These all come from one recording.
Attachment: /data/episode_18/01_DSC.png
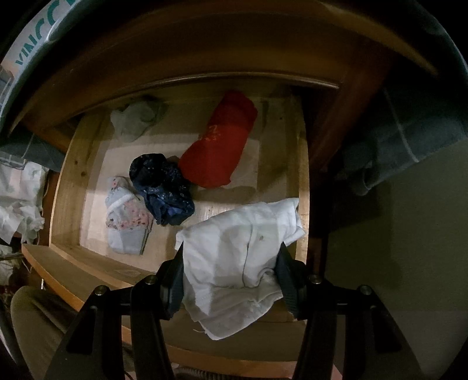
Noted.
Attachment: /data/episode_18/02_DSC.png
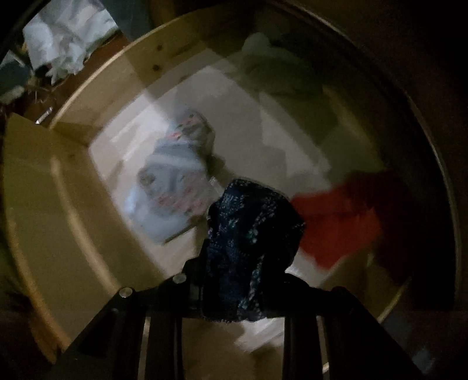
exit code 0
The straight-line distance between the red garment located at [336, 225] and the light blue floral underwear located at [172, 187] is 0.175m.
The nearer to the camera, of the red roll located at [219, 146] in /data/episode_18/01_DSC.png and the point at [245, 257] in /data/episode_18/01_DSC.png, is the point at [245, 257] in /data/episode_18/01_DSC.png.
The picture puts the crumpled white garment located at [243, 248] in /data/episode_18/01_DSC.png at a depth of 0.099m.
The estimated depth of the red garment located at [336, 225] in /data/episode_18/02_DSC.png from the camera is 0.175m.
